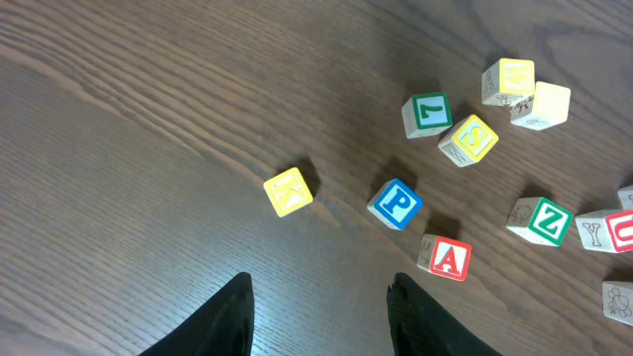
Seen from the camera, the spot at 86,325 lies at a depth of 26.3 cm.
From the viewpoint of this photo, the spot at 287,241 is 27.6 cm away.
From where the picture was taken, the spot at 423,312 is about 6.9 cm away.
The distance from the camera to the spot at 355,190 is 28.3 cm.
